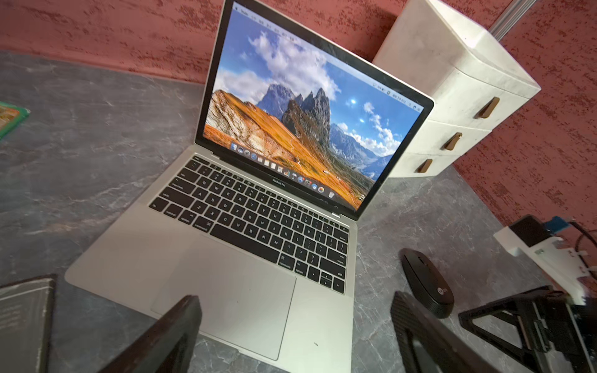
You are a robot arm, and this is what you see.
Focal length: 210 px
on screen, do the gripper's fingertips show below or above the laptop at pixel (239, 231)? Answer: below
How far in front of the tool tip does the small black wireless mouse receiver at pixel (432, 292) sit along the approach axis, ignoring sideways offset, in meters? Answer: 0.151
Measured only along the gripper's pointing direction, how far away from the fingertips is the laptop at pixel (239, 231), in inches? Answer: 6.5
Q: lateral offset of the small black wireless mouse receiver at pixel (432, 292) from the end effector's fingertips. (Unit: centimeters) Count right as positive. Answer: 20.6
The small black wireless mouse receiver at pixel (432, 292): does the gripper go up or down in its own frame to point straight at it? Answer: down
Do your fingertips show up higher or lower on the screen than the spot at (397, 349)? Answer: higher
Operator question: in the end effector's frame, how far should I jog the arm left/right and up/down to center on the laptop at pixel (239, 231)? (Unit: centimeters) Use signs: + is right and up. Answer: (-7.6, -9.2)
